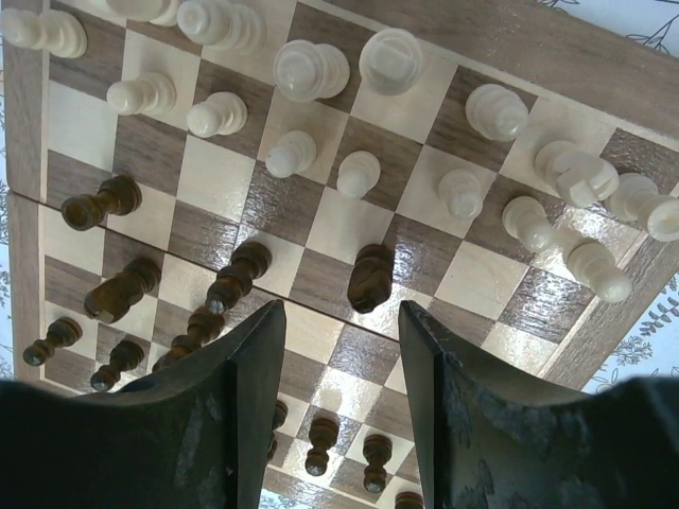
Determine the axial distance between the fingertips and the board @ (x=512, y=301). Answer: That'd be 2.1 cm.
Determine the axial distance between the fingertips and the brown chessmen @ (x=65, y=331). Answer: That'd be 3.1 cm.
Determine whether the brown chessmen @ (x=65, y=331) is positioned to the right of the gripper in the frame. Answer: No.
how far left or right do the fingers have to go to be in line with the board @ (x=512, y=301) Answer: For the board @ (x=512, y=301): 7.6 cm right.
